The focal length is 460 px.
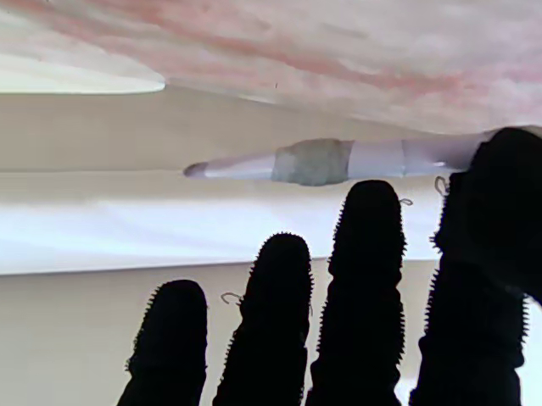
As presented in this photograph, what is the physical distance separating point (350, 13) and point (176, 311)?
15.5 cm

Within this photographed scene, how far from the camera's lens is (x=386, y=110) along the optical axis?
39.8cm

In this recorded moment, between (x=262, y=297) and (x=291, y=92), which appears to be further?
(x=291, y=92)

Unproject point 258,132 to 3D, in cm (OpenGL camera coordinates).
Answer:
(-0.9, 6.2, -41.8)

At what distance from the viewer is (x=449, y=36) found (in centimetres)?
22.1

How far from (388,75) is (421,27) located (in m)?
0.086

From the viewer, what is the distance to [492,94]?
302mm

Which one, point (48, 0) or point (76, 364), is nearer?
point (48, 0)

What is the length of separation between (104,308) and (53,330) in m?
0.039

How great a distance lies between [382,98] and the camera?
14.16 inches

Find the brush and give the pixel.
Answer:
(403, 155)

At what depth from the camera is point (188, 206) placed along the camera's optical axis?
0.395 metres

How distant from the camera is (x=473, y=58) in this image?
9.56 inches

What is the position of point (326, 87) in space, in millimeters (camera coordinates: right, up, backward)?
(44, 88, -357)

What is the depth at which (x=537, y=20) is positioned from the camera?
0.605ft

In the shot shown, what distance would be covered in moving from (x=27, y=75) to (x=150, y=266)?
170mm

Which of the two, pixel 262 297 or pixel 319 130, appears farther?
pixel 319 130

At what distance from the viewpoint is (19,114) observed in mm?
376
